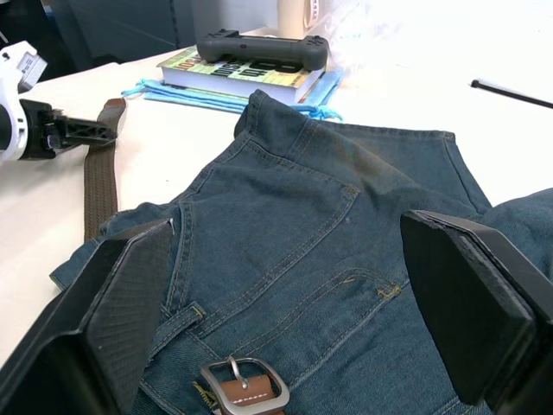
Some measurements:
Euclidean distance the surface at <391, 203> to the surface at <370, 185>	1.2 in
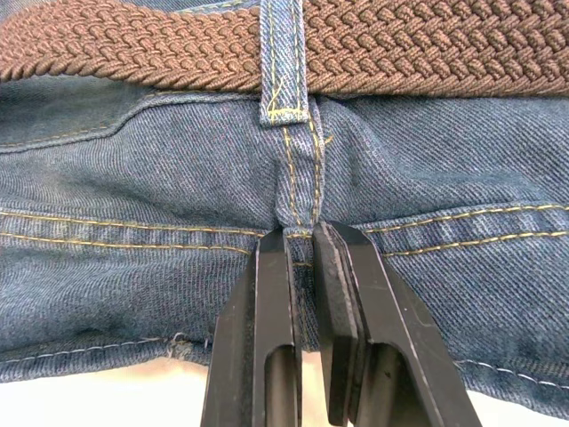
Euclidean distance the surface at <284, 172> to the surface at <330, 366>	2.0 in
